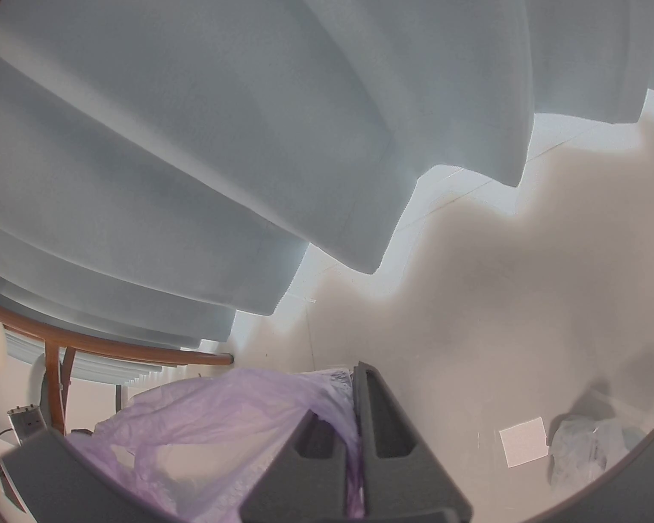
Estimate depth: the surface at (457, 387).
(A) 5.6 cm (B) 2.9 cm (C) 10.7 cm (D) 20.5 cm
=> D
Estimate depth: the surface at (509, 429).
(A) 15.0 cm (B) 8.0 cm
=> A
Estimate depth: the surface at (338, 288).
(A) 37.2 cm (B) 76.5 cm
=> A
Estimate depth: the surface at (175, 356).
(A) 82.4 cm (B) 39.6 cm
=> B
